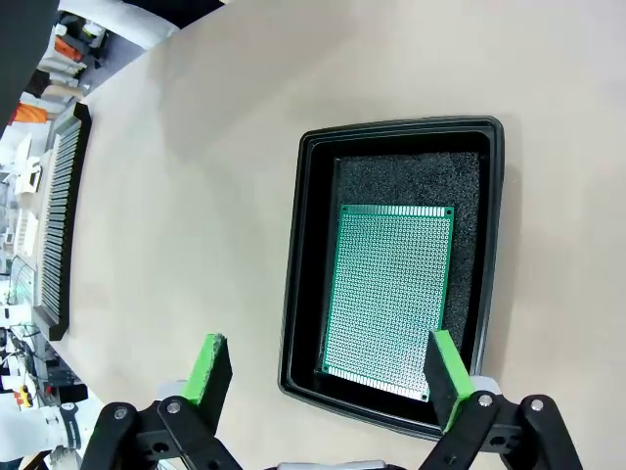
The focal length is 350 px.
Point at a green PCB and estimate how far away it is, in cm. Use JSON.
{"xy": [390, 297], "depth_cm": 22.2}
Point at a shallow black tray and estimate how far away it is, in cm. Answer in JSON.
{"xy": [308, 246], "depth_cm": 24.2}
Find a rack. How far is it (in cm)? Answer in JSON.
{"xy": [62, 225], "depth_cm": 57.1}
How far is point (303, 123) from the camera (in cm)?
28.4
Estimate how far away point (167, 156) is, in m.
0.397
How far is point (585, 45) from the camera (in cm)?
15.9
